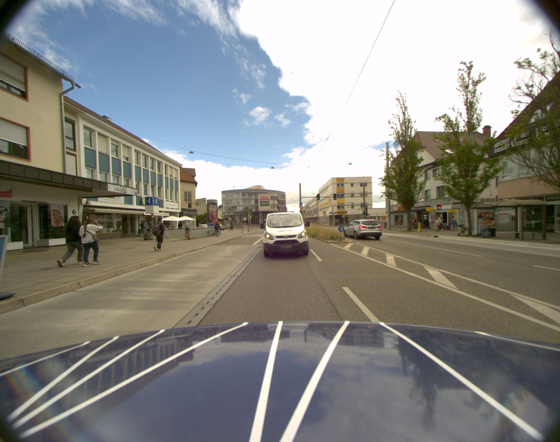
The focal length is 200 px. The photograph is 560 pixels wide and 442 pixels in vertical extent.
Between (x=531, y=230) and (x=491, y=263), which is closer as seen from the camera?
(x=491, y=263)

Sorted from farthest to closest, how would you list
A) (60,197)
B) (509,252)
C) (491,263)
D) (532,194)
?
(532,194) → (60,197) → (509,252) → (491,263)

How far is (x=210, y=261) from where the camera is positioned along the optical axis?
8498mm

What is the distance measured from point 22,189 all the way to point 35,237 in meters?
2.63

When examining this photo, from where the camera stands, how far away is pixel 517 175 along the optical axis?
56.1 ft

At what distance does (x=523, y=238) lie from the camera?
12580 mm

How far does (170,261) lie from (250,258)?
3.35 metres

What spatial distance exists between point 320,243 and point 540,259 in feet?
31.4

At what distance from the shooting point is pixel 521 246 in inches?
436

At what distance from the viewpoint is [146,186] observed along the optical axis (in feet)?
73.1

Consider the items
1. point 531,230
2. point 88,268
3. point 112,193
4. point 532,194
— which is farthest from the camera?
point 531,230

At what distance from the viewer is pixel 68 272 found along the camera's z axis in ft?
19.9

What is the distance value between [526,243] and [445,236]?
5.06m

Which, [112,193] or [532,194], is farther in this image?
[532,194]

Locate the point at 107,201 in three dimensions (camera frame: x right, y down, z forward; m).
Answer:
(-15.07, -1.85, 17.12)

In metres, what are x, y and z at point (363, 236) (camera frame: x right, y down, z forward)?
(5.67, 0.93, 13.55)

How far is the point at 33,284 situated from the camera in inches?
195

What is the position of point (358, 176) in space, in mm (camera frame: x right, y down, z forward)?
(23821, -14252, 60435)

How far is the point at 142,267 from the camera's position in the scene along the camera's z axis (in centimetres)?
675

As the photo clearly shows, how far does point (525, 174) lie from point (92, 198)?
1461 inches

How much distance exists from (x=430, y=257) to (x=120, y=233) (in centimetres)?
2408

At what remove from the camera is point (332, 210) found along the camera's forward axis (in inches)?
2429

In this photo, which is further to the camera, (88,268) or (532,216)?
(532,216)
